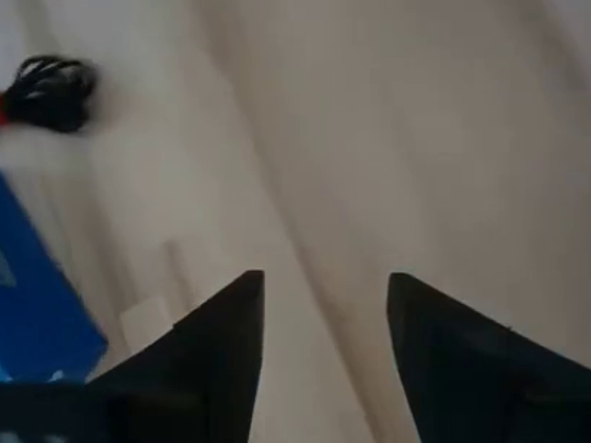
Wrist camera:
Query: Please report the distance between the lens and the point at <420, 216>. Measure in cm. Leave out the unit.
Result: 20.4
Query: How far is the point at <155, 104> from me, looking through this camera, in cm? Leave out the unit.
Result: 27.7
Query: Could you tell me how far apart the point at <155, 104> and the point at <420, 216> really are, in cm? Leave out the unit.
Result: 16.9
